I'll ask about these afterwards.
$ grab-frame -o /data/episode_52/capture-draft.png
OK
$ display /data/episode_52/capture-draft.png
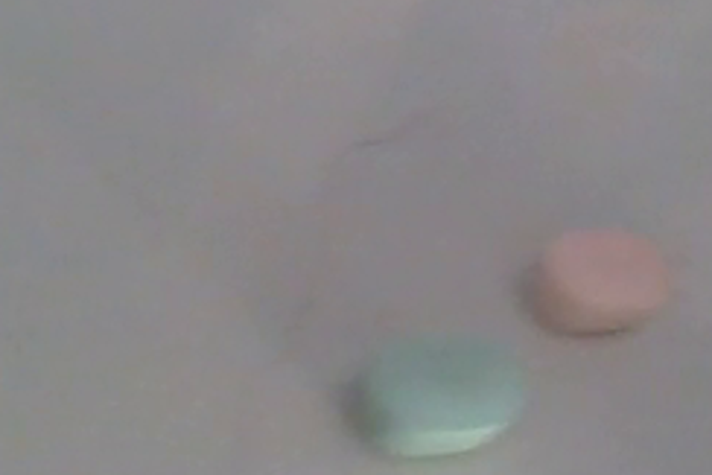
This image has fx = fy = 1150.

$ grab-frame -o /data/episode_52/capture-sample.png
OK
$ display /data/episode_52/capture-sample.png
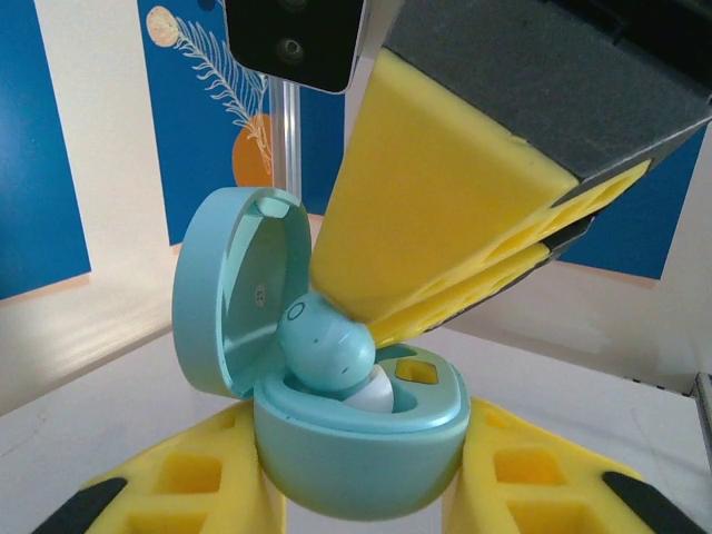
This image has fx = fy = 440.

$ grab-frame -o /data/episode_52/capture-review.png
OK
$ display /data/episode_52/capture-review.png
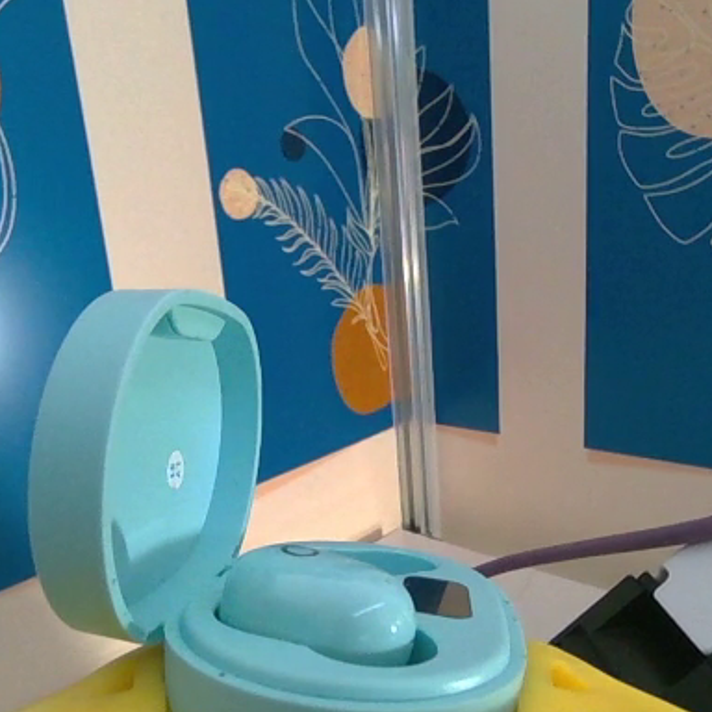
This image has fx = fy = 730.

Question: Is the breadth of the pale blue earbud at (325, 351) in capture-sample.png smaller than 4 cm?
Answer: Yes

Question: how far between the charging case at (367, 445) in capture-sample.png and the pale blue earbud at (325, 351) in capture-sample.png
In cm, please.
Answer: 1.6 cm

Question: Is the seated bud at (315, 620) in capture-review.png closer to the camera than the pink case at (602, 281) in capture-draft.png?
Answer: Yes

